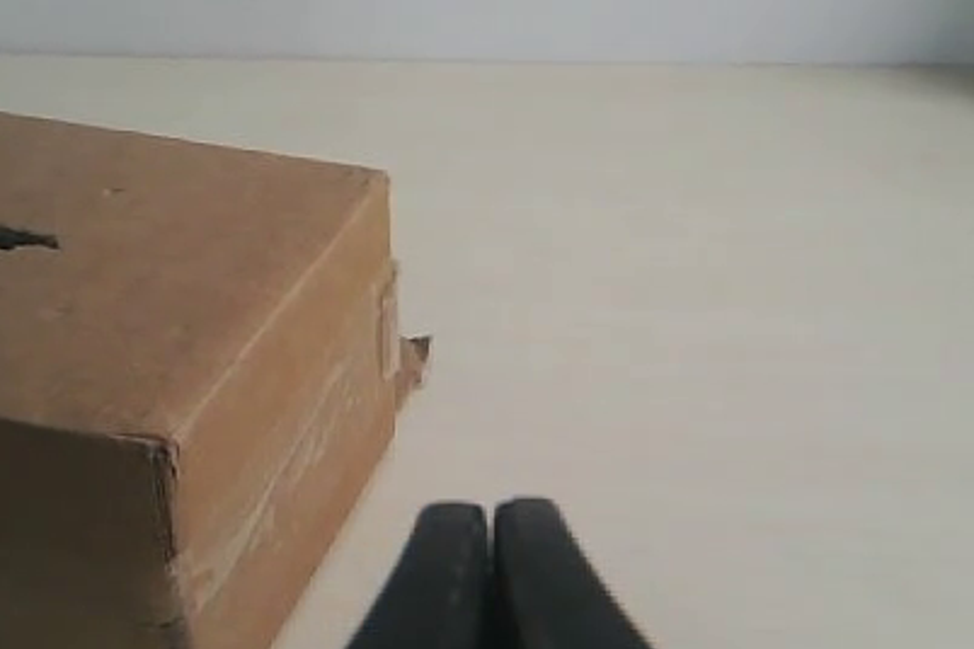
How far ahead, along the approach direction, is the box at x=39, y=391 from the gripper fingers? [inches] Digits only.
5.4
How far left or right should I steer the arm to line up with the box at x=39, y=391? [inches]
3.7 to the left
